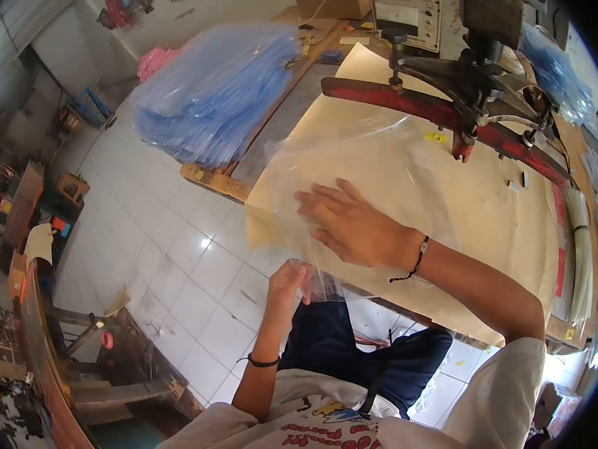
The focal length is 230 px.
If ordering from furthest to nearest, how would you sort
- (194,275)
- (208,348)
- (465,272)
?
(194,275), (208,348), (465,272)

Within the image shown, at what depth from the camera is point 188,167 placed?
1.497 ft

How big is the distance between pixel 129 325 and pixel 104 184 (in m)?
1.758

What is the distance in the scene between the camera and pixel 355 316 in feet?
3.417

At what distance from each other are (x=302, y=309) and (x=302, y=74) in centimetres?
61.4

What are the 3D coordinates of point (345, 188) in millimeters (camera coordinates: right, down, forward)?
(69, -53, 337)

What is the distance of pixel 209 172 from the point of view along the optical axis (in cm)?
43.0

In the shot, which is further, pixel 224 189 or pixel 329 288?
pixel 224 189

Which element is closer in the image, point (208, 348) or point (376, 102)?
point (376, 102)

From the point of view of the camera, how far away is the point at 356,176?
34.7 cm

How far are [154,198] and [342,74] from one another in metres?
1.749

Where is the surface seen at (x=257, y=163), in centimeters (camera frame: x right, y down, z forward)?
(-7.4, -11.0, 40.5)

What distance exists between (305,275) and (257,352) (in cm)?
15.9

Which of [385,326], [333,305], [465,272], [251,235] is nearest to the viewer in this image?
[465,272]

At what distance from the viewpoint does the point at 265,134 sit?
0.440 metres

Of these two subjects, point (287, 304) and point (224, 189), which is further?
point (224, 189)

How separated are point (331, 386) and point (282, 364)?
170 mm

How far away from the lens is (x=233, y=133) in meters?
0.395

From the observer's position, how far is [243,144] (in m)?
0.427

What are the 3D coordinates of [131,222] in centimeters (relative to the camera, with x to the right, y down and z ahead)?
(-143.7, -1.1, 160.3)

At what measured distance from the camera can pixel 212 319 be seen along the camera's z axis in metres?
1.181

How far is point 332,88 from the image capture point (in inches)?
13.23

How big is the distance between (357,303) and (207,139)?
0.995m
